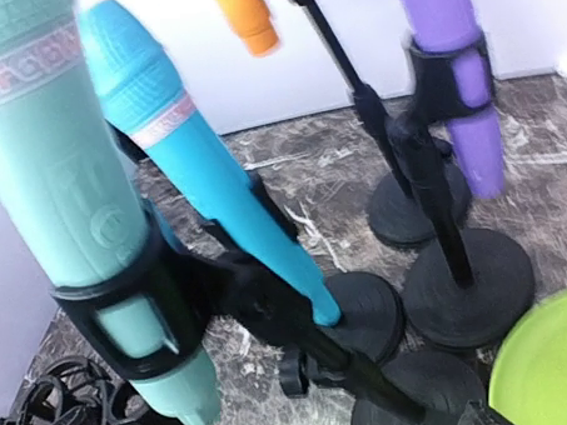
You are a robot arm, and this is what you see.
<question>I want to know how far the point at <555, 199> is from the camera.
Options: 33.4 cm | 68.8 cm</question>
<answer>33.4 cm</answer>
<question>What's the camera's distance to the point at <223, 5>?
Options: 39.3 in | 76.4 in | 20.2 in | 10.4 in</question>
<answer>10.4 in</answer>
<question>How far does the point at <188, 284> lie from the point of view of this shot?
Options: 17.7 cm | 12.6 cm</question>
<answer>12.6 cm</answer>
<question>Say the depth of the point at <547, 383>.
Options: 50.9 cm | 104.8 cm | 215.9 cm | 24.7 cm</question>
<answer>24.7 cm</answer>
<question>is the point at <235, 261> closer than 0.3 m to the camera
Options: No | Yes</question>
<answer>Yes</answer>
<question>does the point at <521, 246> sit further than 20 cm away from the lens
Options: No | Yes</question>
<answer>Yes</answer>
